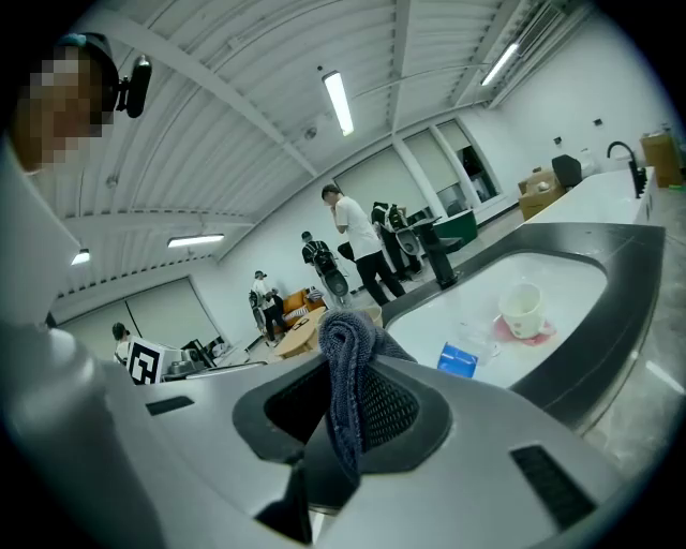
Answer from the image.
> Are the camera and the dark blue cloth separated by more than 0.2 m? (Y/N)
N
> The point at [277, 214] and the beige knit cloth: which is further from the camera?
not in the image
